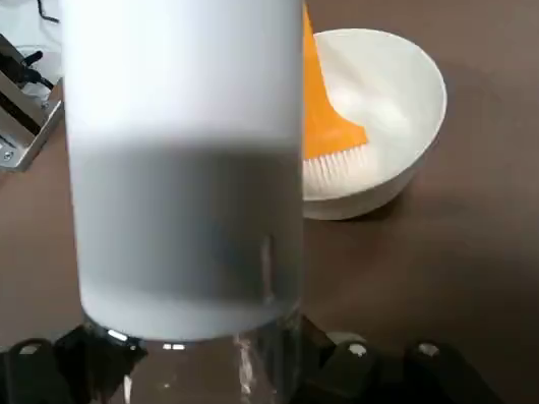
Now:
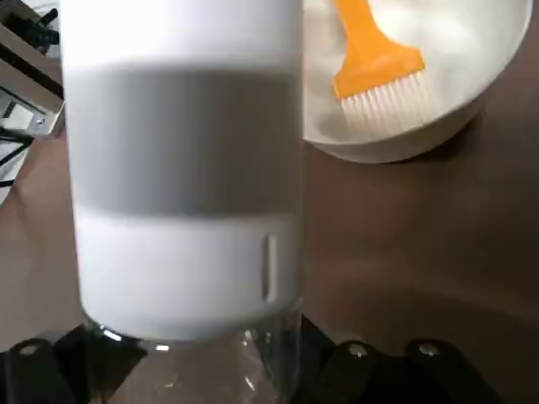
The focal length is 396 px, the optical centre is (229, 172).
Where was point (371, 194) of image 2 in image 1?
[318, 247]
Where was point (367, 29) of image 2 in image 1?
[323, 105]
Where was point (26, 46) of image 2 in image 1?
[8, 81]
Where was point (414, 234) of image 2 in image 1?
[353, 284]
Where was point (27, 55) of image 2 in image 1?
[8, 90]
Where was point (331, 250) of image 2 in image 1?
hidden
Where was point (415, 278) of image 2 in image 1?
[352, 323]
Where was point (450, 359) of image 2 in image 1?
on the gripper
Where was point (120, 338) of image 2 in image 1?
moved
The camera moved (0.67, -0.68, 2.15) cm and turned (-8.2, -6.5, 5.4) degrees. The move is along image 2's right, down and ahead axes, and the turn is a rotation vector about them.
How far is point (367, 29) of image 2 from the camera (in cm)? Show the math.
In image 1: (323, 105)
Lens distortion: small
Corrected for the turn = (323, 105) rotated by (8.2, 6.5, -5.4) degrees = (366, 30)
Parallax in x = 366 - 367 = -1 px, too small to triangulate
Estimated depth: about 19.1 cm
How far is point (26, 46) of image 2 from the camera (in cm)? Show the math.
In image 1: (8, 81)
Lens distortion: small
Corrected for the turn = (8, 81) rotated by (8.2, 6.5, -5.4) degrees = (46, 45)
Parallax in x = 46 - 26 = 20 px
Pixels from centre = 46 - 229 = -183 px
Depth = (focal length * move right - pixels from centre * move ahead) / parallax = (396 * 0.67 - (-183) * 2.15) / 20 = (265.32 - (-393.45)) / 20 = 658.77 / 20 = 32.9 cm
